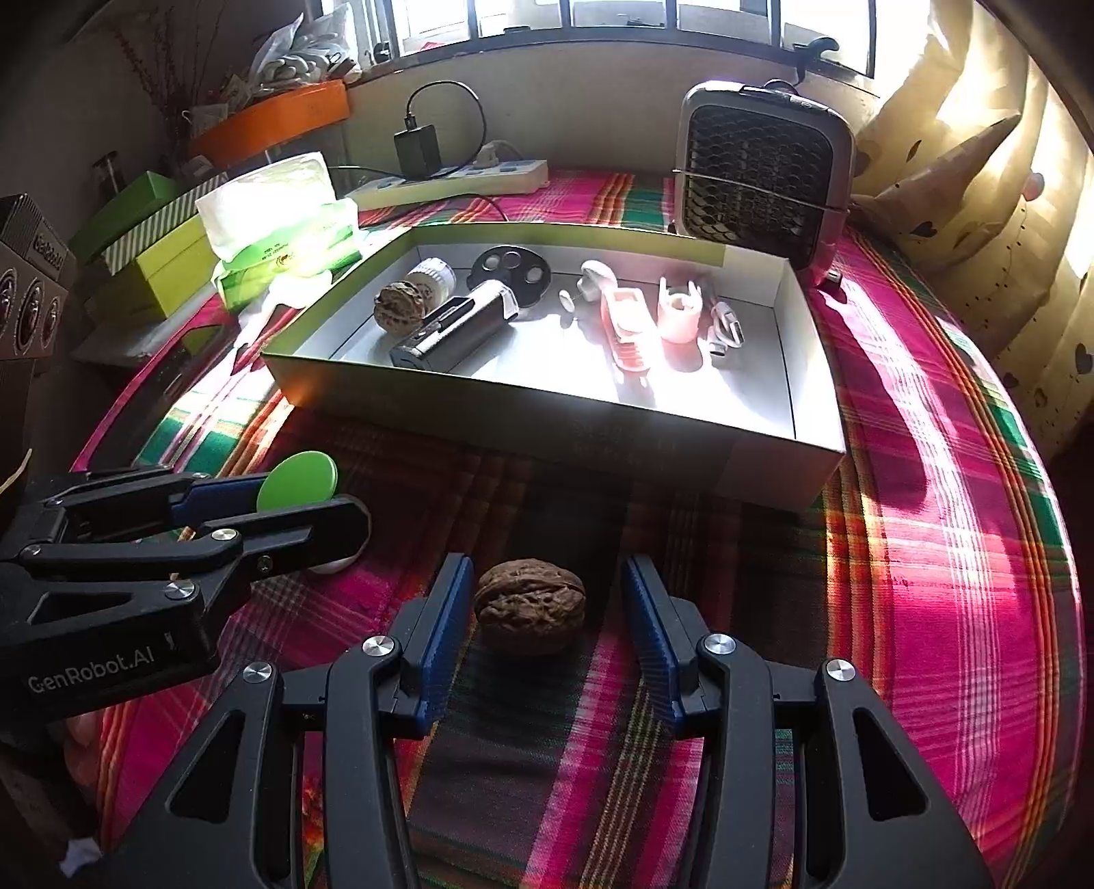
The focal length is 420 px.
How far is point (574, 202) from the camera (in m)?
0.360
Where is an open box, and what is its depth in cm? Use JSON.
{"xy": [753, 472], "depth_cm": 12.5}
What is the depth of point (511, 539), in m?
0.139
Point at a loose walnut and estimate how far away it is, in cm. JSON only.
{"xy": [530, 606], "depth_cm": 10.1}
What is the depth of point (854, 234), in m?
0.338
